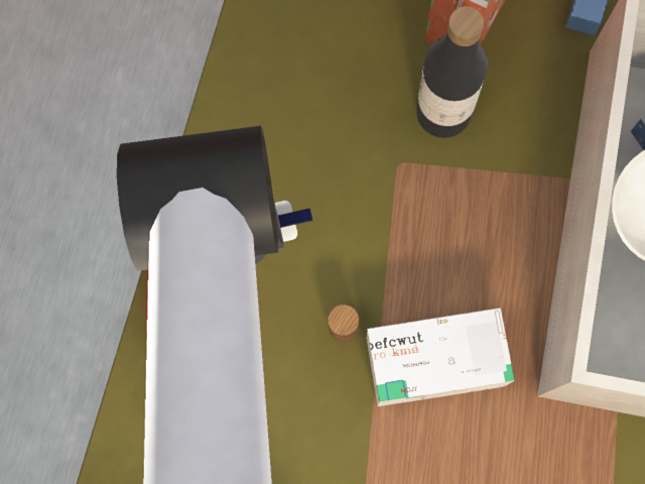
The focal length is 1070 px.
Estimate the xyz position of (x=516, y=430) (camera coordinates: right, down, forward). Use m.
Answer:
(0.196, 0.190, 1.076)

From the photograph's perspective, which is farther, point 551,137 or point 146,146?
point 551,137

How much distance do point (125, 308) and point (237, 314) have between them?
1327mm

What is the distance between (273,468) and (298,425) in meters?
0.050

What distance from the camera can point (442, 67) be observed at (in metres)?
0.989

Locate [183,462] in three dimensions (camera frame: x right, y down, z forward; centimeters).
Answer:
(-5.2, 8.3, 40.2)

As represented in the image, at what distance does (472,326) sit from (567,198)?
19.7 centimetres

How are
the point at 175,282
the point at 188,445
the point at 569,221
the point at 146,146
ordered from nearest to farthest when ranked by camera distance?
the point at 188,445, the point at 175,282, the point at 146,146, the point at 569,221

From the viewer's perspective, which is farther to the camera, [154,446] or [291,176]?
[291,176]

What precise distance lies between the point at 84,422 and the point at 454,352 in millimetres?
882

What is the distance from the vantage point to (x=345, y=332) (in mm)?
1045

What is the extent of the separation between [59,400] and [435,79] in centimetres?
98.5

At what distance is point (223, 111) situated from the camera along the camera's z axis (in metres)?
1.158

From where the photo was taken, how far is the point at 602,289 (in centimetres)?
110.1

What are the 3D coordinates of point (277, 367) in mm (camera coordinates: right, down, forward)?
(-46, 129, 1096)

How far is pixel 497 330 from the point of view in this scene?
1.026 m

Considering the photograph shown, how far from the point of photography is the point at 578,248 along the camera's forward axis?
1.001 metres

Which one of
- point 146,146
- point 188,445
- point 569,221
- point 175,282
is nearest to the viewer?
point 188,445

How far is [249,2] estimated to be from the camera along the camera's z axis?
1184 millimetres

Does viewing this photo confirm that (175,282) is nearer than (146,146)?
Yes

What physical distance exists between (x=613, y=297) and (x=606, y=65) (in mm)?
239

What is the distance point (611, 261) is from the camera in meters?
1.107

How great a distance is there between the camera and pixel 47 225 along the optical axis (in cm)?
178.9
